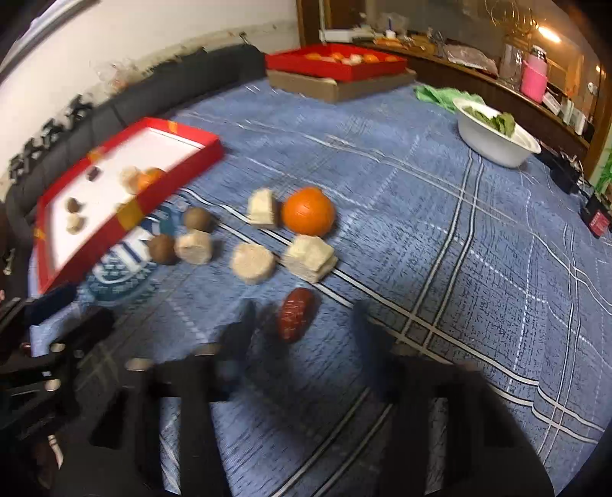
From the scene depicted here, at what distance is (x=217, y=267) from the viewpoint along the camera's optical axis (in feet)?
0.515

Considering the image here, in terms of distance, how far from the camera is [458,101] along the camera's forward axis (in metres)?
0.238

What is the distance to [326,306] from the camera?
135 millimetres

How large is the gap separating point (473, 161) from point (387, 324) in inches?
9.56

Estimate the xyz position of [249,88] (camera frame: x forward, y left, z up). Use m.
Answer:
(0.434, 0.122, 0.367)

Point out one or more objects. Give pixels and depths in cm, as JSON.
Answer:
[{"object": "red date", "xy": [295, 313], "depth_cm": 12.0}, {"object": "green cloth", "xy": [439, 95], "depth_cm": 34.0}]

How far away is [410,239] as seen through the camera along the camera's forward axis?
0.516 ft

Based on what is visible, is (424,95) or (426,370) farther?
(424,95)

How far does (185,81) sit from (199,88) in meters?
0.089

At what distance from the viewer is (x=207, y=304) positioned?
0.139m

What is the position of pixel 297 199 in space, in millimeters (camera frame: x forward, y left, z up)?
(150, 4, 32)

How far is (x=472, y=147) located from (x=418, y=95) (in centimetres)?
21.8

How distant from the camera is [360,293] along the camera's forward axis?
0.452 ft

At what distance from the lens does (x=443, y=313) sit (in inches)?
4.84

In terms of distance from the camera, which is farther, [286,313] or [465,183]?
[465,183]

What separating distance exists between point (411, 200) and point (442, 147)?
133 mm

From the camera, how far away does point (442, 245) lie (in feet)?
0.498
